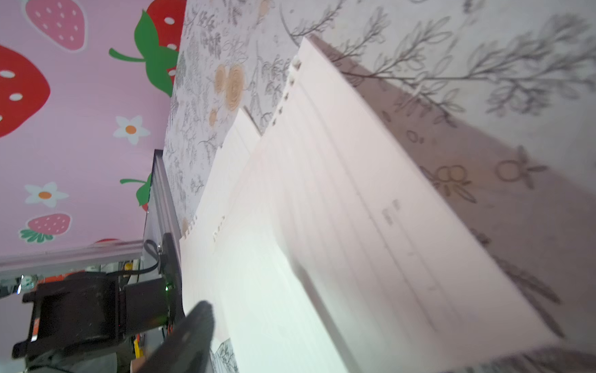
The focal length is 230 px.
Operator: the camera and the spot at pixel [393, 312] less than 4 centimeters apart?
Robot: no
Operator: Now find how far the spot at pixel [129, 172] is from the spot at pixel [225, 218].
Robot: 43.7 centimeters
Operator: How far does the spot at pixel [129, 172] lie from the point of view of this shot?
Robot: 51.1 centimeters
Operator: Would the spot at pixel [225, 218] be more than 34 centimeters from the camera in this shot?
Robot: no
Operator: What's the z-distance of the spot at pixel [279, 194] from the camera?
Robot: 14.9 centimeters
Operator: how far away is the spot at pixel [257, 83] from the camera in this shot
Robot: 18.0 centimeters
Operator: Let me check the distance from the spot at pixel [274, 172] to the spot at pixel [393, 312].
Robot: 10.0 centimeters
